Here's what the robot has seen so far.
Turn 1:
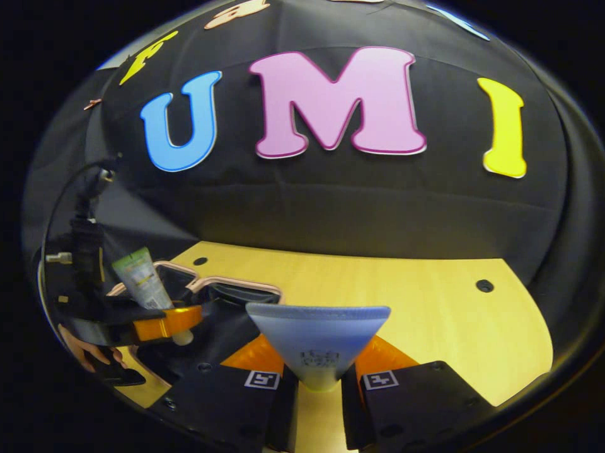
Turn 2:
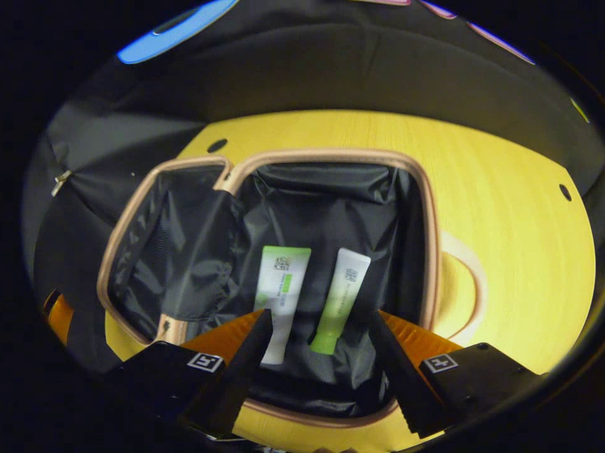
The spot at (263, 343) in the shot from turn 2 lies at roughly 11.0 cm from the camera.
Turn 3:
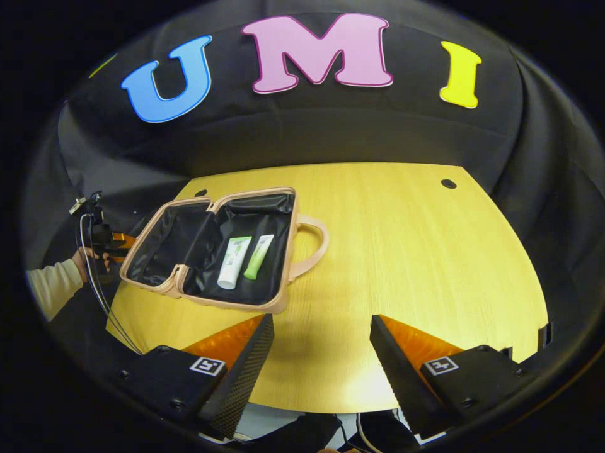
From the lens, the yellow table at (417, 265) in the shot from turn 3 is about 35.3 cm away.
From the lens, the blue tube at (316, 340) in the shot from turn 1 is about 6.5 cm away.
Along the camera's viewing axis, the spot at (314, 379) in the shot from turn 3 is 23.0 cm out.
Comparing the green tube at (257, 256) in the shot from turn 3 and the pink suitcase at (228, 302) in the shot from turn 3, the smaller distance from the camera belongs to the pink suitcase.
